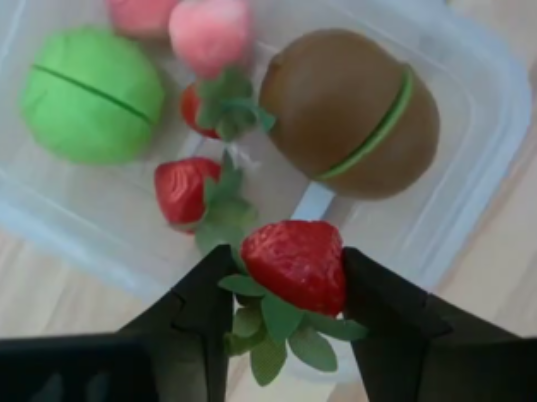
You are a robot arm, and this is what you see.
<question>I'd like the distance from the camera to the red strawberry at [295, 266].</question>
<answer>90 mm</answer>
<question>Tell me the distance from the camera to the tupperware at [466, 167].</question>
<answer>161 mm</answer>
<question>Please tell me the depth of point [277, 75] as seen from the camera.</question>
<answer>118 mm</answer>
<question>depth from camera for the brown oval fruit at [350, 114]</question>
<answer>112 mm</answer>
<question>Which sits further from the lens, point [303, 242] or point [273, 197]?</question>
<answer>point [273, 197]</answer>
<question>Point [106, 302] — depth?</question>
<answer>174 mm</answer>
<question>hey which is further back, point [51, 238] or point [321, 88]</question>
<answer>point [51, 238]</answer>
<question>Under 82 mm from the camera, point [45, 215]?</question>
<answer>no</answer>
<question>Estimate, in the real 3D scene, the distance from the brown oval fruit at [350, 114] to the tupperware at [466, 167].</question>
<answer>80 mm</answer>
